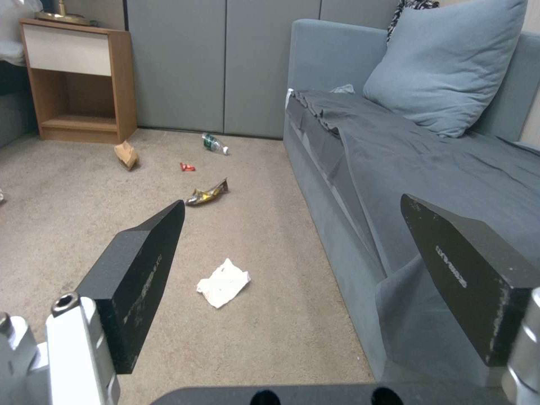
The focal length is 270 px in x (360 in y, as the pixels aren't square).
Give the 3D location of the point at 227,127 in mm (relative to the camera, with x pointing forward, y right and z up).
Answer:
(1707, -276, 355)

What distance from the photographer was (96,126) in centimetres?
140.0

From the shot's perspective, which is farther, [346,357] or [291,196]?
[291,196]

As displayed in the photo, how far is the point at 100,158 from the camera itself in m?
1.262

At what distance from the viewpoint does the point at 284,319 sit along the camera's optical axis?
2.102 ft

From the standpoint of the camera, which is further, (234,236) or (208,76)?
(208,76)

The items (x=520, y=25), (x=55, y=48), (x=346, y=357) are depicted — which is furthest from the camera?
(x=55, y=48)

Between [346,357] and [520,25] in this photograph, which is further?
[520,25]

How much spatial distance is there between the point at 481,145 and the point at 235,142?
1197 mm

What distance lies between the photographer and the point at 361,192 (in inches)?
24.52

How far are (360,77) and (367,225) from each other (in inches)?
42.05

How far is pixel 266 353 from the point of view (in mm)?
563

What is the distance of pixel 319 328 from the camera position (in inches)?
26.06

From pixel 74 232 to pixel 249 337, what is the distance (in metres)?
0.615

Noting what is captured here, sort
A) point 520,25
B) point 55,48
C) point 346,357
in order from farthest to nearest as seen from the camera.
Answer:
point 55,48 > point 520,25 > point 346,357

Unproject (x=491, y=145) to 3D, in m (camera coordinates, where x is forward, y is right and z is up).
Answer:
(0.858, 0.691, 0.139)

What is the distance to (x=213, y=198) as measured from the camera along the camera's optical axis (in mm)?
1076

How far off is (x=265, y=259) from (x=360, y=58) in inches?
41.65

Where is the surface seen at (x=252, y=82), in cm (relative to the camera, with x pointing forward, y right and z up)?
(161.3, -11.5, 53.8)

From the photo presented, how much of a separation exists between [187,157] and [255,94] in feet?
1.711

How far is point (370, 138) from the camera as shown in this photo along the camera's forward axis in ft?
2.396

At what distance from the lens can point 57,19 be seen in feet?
4.096

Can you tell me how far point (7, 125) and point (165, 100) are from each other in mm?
725
